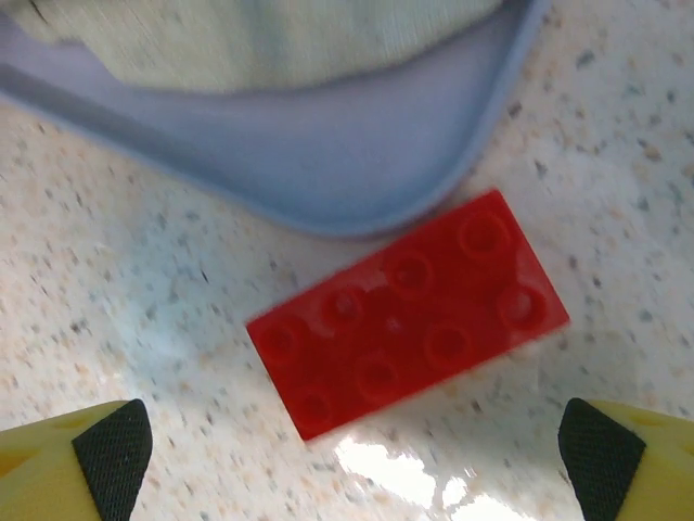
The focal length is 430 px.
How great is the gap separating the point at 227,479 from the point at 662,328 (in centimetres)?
12.0

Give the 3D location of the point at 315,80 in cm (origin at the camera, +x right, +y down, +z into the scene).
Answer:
(-0.8, -4.3, 9.9)

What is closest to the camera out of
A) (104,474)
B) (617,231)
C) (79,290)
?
(104,474)

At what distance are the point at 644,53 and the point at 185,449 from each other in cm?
15.6

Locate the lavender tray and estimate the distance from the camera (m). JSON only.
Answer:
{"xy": [358, 174], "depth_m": 0.106}

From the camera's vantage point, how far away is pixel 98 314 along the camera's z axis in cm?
12.8

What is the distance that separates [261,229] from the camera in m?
0.12

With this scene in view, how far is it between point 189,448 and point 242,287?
5.1cm

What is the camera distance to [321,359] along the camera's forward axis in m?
0.09

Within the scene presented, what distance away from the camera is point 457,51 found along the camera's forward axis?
98 mm

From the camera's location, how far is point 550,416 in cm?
10.3

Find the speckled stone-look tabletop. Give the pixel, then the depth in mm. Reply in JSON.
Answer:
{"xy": [130, 315], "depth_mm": 126}

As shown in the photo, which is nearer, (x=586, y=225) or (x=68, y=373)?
(x=586, y=225)

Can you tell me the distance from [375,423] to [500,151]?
2.99 inches

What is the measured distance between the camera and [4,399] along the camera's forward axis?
0.14m

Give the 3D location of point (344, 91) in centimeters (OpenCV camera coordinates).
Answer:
(-0.1, -4.3, 10.5)

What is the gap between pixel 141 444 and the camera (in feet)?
0.29

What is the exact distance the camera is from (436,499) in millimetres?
109

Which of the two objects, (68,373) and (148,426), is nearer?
(148,426)
